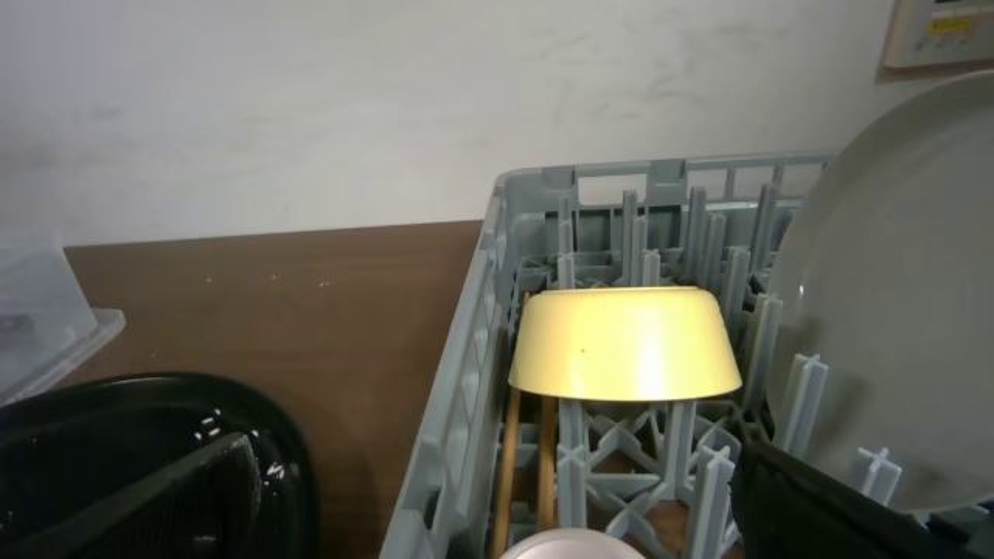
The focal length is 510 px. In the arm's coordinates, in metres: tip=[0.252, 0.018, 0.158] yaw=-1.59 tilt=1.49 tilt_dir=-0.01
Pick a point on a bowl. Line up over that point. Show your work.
Bowl: at (626, 342)
Going straight down, the gripper lands: below the image
Gap right in the image: about 0.052 m
Gap up in the image: about 0.115 m
Image right, in the arm's axes = (cos(yaw), sin(yaw)) = (cos(-1.59), sin(-1.59)) = (-0.019, -1.000)
Image up, in the arm's axes = (-sin(yaw), cos(yaw)) = (1.000, -0.019)
Move = gap right * image right + gap up * image up = 0.052 * (-0.019, -1.000) + 0.115 * (1.000, -0.019) = (0.114, -0.054) m
New position = tip + move = (0.252, 0.018) + (0.114, -0.054) = (0.366, -0.036) m
Length of the move = sqrt(0.114^2 + (-0.054)^2) = 0.126 m
Lined up before the move (within 0.02 m)? 0.126 >= 0.02, so no
